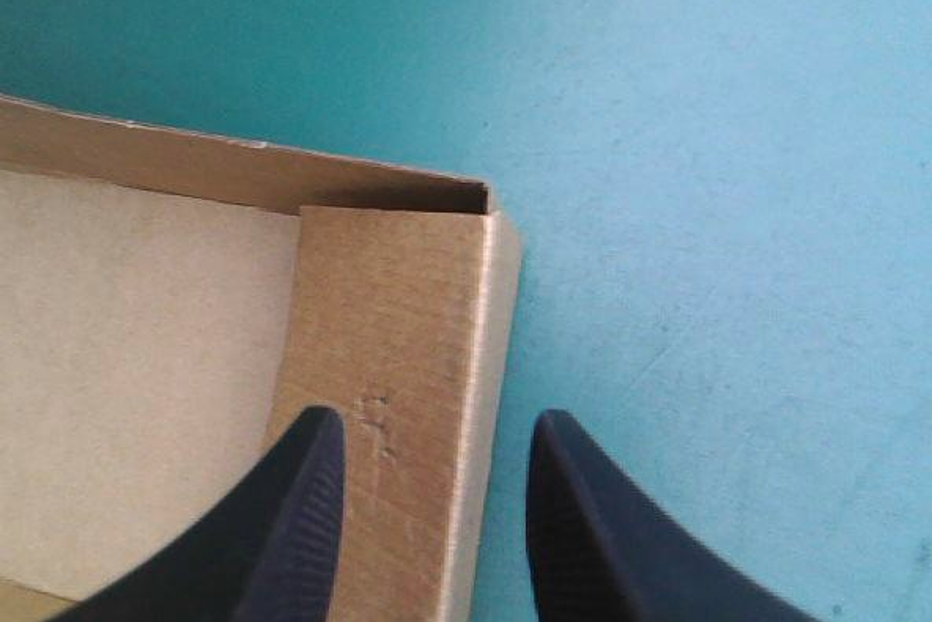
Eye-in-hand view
Q1. How far must the fingertips go to be at the box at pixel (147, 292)?
A1. 25.2 cm

